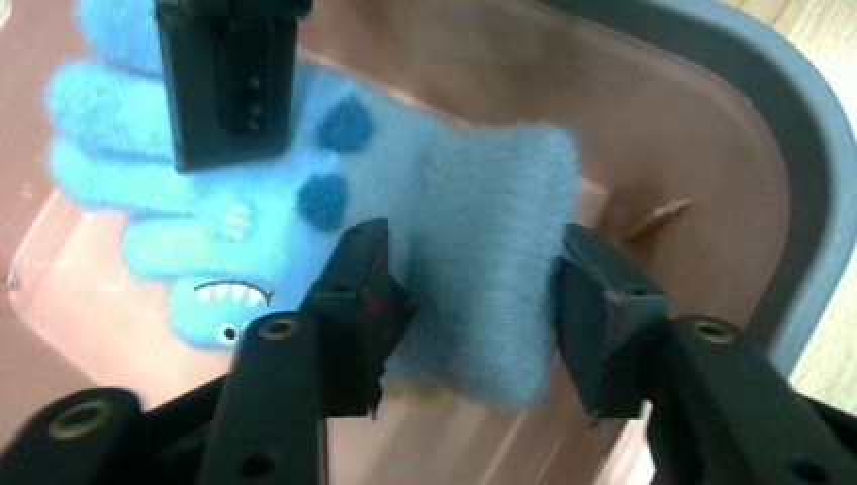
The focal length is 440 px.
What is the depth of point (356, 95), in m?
0.115
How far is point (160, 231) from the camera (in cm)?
11.6
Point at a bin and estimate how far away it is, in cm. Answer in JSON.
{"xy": [698, 106], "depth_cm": 9.7}
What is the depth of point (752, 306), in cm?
8.1
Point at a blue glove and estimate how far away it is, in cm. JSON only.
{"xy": [233, 231], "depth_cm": 11.2}
